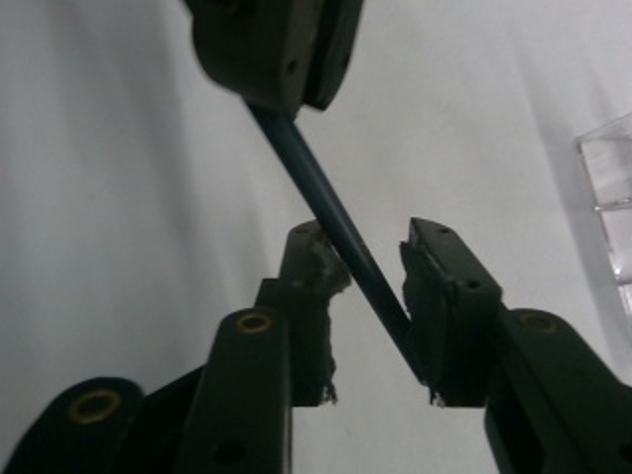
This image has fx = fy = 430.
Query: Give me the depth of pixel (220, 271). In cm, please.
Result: 15.0 cm
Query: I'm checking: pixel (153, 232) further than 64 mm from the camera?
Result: yes
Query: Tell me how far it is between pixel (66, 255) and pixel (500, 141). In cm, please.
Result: 19.9 cm
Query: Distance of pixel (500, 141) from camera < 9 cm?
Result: no
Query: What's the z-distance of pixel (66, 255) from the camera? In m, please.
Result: 0.134 m
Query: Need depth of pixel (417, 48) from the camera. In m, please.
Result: 0.209 m
